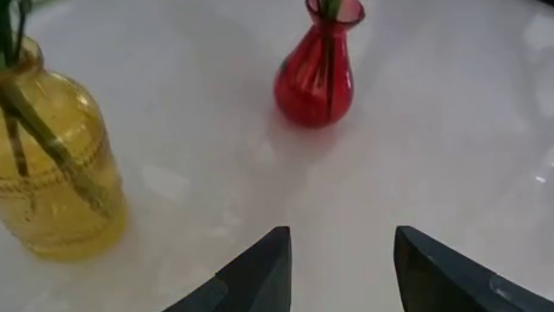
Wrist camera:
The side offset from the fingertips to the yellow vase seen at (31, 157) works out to thirteen centimetres to the left.
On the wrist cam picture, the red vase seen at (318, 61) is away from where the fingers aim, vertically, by four centimetres up.
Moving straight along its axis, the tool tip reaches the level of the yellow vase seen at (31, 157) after seven centimetres.
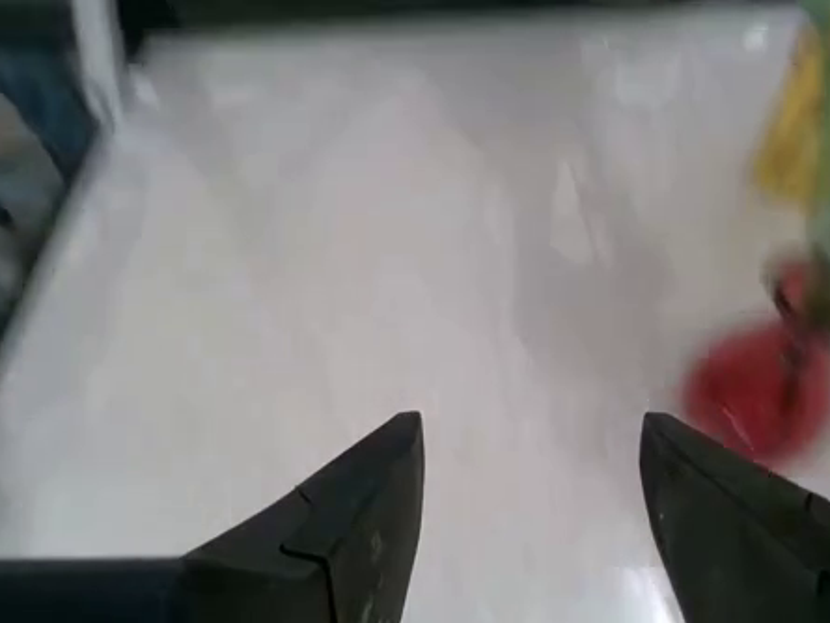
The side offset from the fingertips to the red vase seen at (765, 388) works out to eleven centimetres to the right.
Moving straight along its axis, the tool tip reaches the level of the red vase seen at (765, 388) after fourteen centimetres.
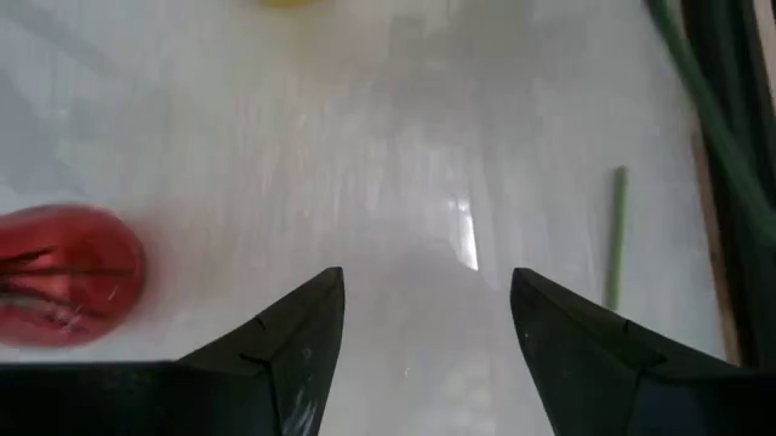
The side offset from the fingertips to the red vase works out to fifteen centimetres to the left.
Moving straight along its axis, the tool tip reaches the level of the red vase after five centimetres.
